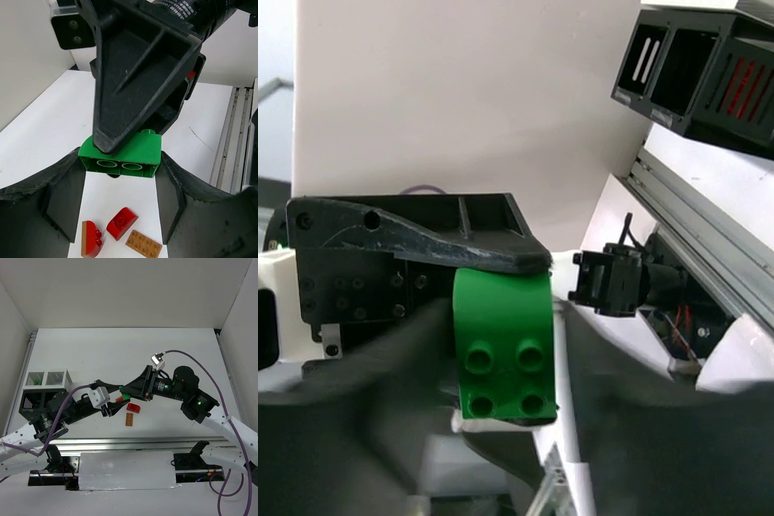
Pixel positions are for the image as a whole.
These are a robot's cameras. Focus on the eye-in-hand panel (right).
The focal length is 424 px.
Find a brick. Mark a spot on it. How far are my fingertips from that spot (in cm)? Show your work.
Where the fingertips would meet: at (503, 309), depth ≈ 14.9 cm
Brick: at (503, 344), depth ≈ 13.6 cm
Ahead = object depth − fingertip depth = 13.6 − 14.9 = -1.3 cm
Right of the fingertips ≈ 0.1 cm
Down from the fingertips ≈ 1.0 cm
Total distance = √(ahead² + right² + down²) = √((-1.3)² + 0.1² + 1.0²) = 1.6 cm
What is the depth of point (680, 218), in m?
0.597
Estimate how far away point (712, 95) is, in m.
0.391
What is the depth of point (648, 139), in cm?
69.0
